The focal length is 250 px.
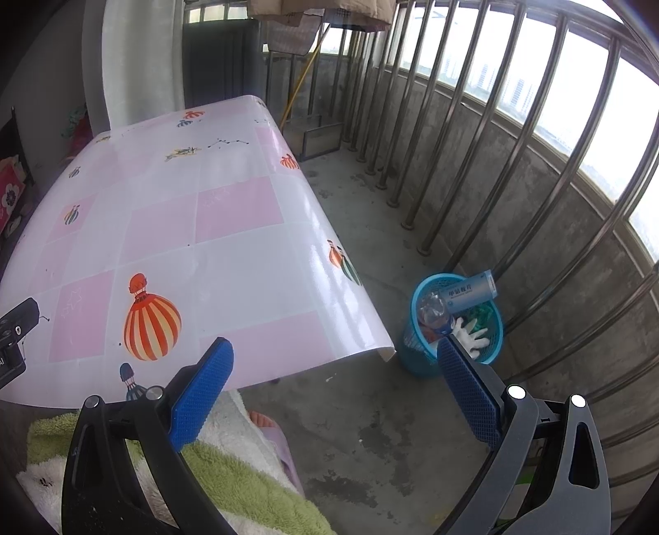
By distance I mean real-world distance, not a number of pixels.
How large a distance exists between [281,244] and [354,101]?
58.28 inches

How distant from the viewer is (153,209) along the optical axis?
0.248 m

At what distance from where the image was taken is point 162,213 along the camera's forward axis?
24.4cm

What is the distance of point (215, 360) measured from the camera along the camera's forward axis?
91 millimetres

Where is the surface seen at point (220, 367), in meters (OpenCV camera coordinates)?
(-0.049, 0.041, 0.094)

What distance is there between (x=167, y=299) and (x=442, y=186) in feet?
3.394

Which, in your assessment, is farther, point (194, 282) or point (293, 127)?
point (293, 127)

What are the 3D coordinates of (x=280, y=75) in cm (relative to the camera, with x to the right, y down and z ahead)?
(-34.2, -123.5, 122.3)

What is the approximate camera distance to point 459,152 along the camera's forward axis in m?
0.803

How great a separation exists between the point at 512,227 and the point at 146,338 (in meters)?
0.887

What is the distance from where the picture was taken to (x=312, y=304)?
197 mm

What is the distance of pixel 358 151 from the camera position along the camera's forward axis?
1.443 m

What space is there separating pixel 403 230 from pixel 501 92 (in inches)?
26.72

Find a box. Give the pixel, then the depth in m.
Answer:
(470, 293), 0.552 m

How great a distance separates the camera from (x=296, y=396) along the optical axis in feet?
1.855

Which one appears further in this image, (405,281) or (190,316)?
(405,281)

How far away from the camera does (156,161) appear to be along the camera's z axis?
32.2cm

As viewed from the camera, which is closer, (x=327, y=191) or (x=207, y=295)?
(x=207, y=295)

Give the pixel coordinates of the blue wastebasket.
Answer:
[424, 362]
